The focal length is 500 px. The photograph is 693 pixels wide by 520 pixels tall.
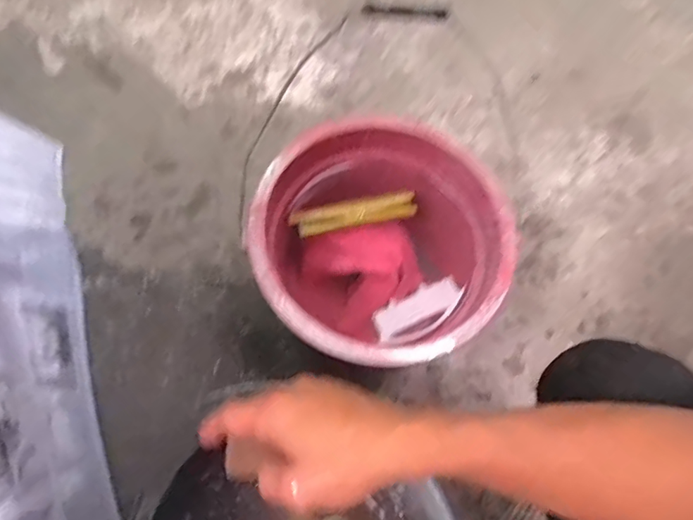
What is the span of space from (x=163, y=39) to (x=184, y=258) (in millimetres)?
398

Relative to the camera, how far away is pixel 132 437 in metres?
0.643

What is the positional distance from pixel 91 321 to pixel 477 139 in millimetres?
688

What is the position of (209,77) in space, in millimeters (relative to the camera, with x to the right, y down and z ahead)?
(-228, -304, 835)

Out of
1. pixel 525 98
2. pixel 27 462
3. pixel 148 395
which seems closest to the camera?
pixel 27 462

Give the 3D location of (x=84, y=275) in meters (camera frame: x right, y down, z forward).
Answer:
(-0.360, 0.022, 0.690)

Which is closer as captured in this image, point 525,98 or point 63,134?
point 63,134

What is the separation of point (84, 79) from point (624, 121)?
89.7cm

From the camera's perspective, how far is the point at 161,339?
68.8cm

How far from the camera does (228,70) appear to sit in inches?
33.16

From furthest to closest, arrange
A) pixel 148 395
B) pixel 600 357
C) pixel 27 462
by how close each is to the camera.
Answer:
pixel 148 395
pixel 27 462
pixel 600 357

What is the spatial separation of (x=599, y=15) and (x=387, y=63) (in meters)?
0.523

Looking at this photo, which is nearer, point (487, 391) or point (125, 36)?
point (487, 391)

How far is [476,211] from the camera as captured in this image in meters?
0.576

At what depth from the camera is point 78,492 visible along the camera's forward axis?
554 mm

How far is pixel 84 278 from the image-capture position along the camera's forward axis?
689 mm

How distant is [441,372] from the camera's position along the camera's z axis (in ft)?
2.265

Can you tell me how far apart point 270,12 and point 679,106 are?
0.817 metres

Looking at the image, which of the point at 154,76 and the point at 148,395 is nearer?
the point at 148,395

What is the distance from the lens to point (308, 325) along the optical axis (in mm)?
481

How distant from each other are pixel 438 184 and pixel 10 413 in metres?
0.496

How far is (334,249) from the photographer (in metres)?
0.618

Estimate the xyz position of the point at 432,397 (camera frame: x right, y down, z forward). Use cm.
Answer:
(11.6, 18.5, 67.8)
